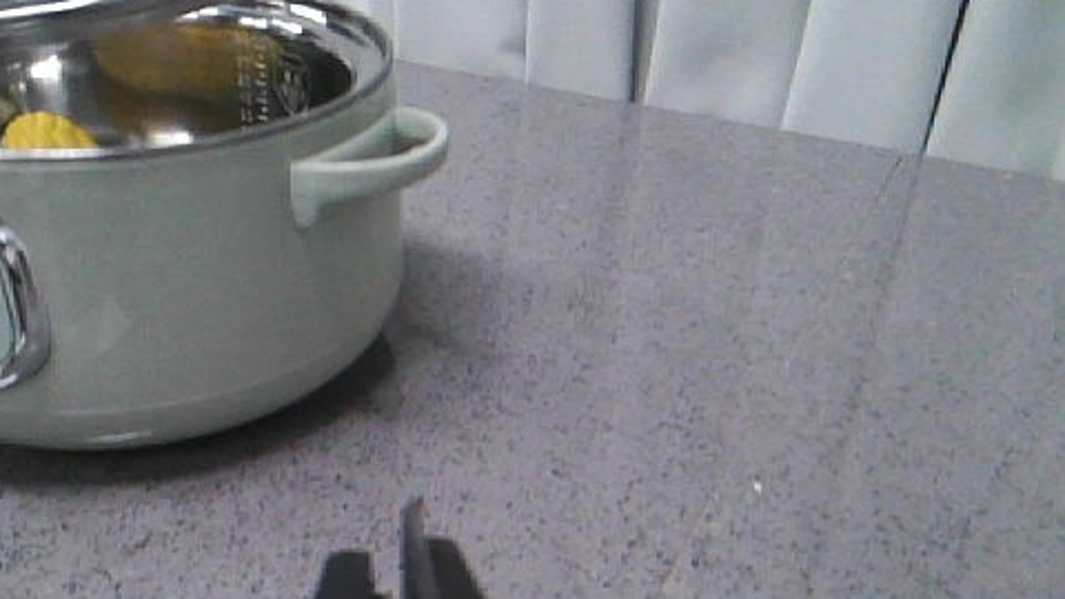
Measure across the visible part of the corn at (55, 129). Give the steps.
Actual span ≈ 3.7 cm
Edge pixels: (5, 131), (84, 129)
Span in pixels = √((84 - 5)² + (131 - 129)²) = 79 px
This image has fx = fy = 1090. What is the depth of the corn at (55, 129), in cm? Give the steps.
Depth = focal length × actual span / span in pixels = 1090 × 3.7 / 79 = 51.1 cm
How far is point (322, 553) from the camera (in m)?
0.387
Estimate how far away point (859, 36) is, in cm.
70.5
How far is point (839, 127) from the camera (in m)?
0.737
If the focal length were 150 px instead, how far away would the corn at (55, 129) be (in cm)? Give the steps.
Depth = focal length × actual span / span in pixels = 150 × 3.7 / 79 = 7.0 cm
